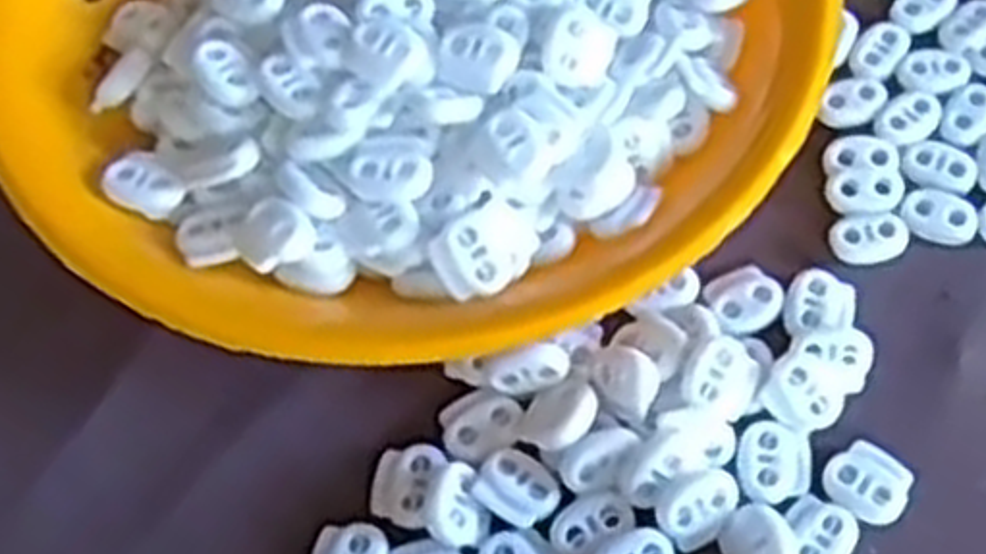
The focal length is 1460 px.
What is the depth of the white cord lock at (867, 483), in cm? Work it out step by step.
Opposite edges: (829, 458), (905, 511)
Real size: about 2.4 cm
Size in the image = sqrt((905 - 829)^2 + (511 - 458)^2) = 93 px
Distance = focal length * real size / size in the image = 1460 * 2.4 / 93 = 37.7 cm
